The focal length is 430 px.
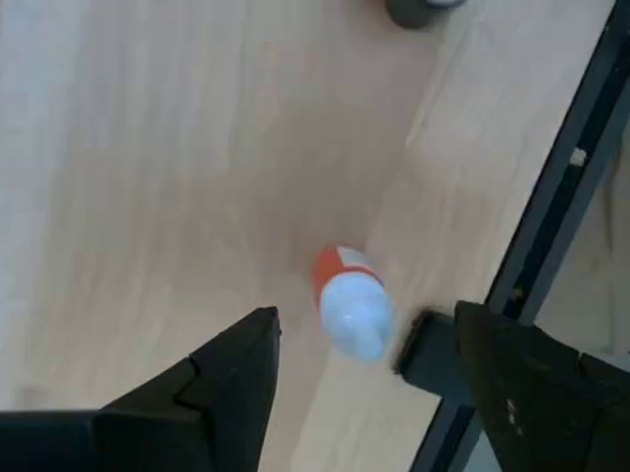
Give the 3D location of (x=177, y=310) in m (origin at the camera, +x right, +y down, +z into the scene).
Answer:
(-0.043, 0.023, 0.134)

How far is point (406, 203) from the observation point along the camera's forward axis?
130 millimetres

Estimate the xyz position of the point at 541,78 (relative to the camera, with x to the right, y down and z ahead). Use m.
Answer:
(0.066, -0.046, 0.123)

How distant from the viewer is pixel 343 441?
5.92 inches

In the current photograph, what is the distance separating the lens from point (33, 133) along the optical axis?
0.389 feet

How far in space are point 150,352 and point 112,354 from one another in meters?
0.012

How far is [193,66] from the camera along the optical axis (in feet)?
0.383

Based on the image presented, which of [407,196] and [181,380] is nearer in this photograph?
[181,380]

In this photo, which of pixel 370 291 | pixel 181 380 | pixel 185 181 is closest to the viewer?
pixel 181 380

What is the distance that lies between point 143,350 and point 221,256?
0.134 feet

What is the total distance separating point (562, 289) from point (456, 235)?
81mm

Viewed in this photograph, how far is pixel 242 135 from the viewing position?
122 mm

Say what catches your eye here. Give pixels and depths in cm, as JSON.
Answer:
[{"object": "black frame rail", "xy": [558, 197], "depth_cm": 13.4}]

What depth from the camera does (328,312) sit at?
0.342 ft

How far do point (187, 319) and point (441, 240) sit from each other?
0.276 feet

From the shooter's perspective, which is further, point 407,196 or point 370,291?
point 407,196

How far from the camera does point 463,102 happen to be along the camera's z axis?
12.3cm

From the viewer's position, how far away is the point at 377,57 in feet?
0.390
